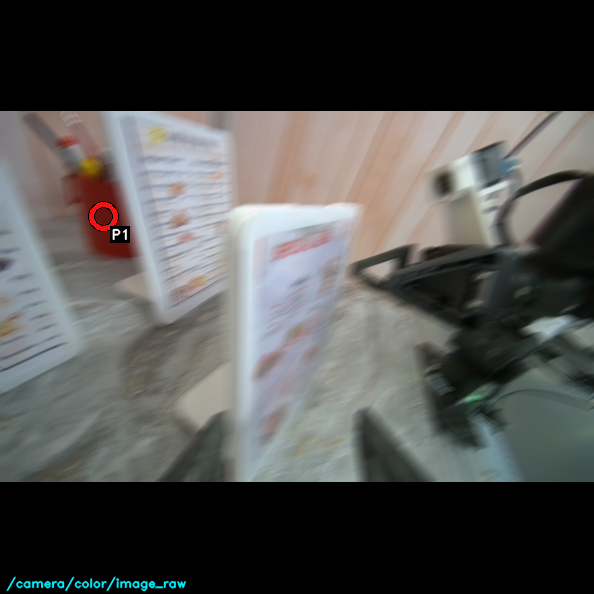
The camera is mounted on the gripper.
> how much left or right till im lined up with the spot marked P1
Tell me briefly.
Best guess: 281 millimeters left.
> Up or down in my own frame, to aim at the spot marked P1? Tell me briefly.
Go up to aim at the spot marked P1.
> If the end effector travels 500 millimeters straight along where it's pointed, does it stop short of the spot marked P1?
No
